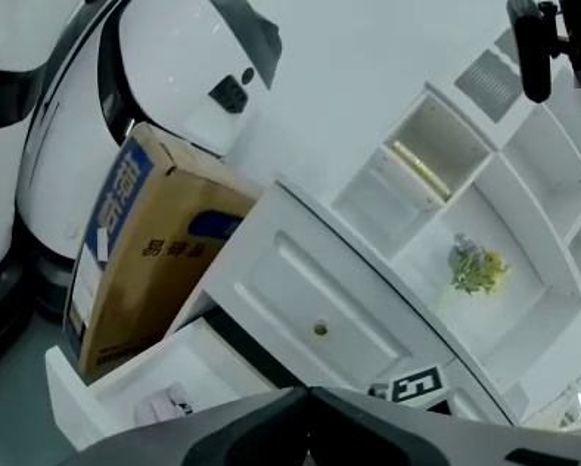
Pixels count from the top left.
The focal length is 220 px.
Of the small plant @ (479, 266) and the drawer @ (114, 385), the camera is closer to the drawer.
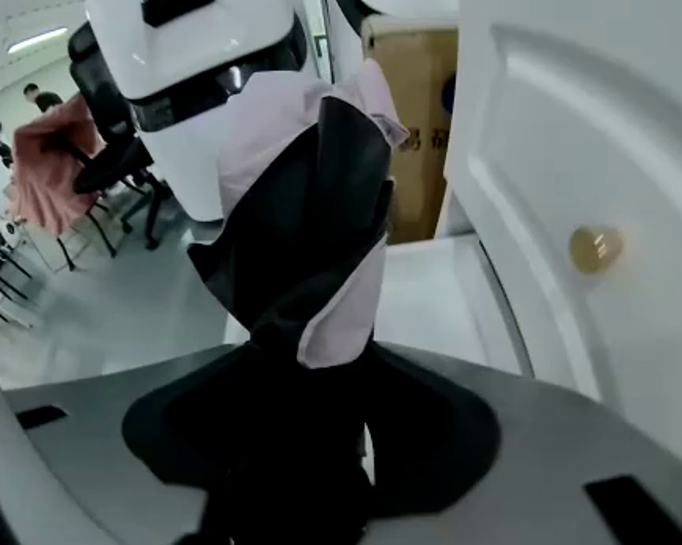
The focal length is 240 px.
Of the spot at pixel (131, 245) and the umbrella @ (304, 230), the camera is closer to the umbrella @ (304, 230).
